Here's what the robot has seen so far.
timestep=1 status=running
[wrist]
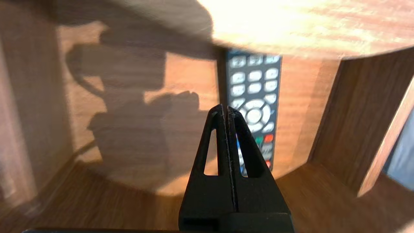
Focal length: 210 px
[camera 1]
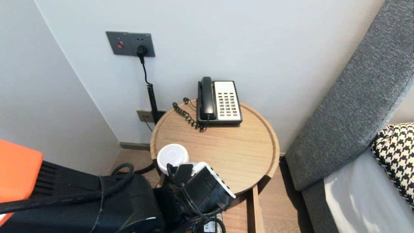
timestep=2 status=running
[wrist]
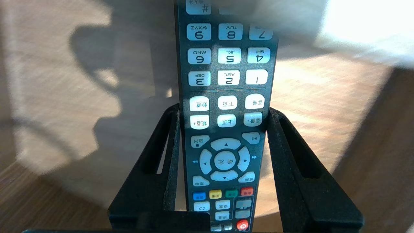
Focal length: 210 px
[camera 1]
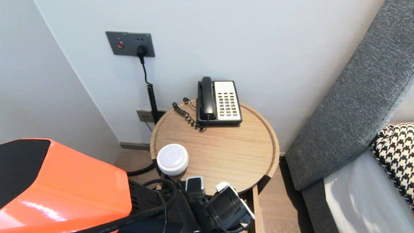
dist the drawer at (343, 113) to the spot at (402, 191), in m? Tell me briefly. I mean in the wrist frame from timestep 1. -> Close to 0.081 metres.
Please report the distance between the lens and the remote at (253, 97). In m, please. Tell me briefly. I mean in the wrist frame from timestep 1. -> Looks like 0.185 metres.
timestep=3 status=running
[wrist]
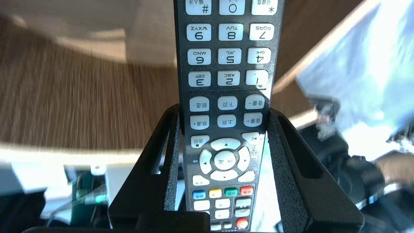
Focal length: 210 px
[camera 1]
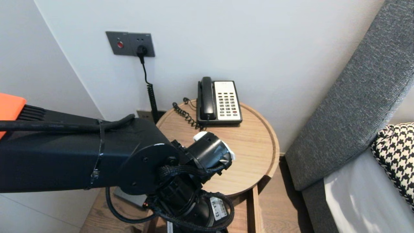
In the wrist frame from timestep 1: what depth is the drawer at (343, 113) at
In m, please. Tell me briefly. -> 0.213 metres or so.
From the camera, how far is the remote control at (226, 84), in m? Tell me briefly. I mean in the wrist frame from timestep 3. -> 0.117 metres or so.
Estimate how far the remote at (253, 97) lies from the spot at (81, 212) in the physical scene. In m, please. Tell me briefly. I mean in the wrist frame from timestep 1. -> It comes to 0.166 metres.
